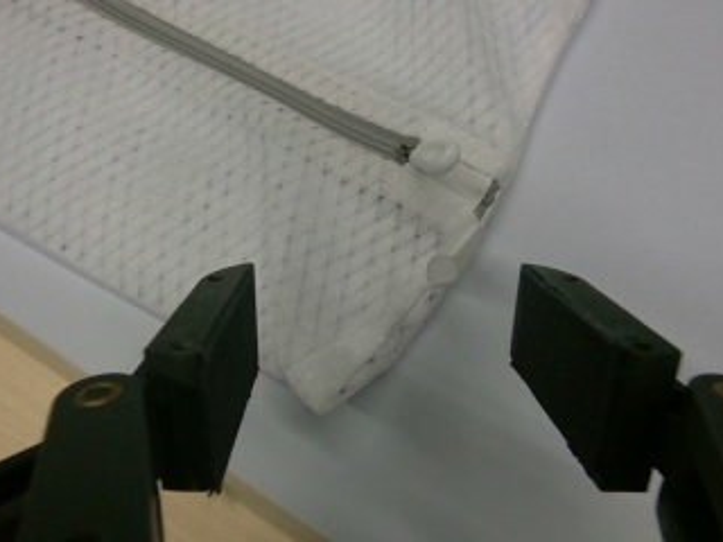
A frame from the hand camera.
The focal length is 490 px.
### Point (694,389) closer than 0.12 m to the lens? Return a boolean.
true

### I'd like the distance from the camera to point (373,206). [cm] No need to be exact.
16 cm

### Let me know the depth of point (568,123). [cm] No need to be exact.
17 cm

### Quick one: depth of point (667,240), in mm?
157 mm

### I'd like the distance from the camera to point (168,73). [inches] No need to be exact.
7 in

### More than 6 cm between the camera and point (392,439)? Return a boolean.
true

